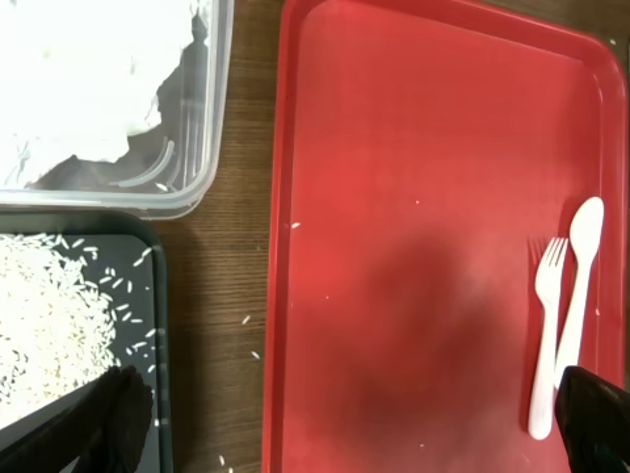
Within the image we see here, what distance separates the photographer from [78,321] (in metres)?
0.24

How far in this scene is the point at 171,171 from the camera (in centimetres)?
25.4

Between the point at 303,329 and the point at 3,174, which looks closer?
the point at 3,174

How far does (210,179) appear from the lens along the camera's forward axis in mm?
261

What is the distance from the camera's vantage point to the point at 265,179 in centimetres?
27.4

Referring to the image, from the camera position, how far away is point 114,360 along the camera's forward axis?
0.25 meters

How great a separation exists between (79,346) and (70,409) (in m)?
0.19

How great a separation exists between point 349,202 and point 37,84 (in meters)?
0.18

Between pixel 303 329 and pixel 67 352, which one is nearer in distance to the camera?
pixel 67 352

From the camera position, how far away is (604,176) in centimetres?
34.5

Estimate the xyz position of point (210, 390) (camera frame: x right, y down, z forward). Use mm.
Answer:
(-62, 93, 262)

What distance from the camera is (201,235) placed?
0.26 metres

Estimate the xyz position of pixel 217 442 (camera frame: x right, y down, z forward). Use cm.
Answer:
(-5.8, 12.4, 26.2)

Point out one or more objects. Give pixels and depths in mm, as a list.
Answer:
- crumpled white napkin (51, 72): 212 mm

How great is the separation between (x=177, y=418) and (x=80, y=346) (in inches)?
2.68

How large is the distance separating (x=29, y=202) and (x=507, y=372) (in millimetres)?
325

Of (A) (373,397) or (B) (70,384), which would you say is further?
(A) (373,397)

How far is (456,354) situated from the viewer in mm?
304
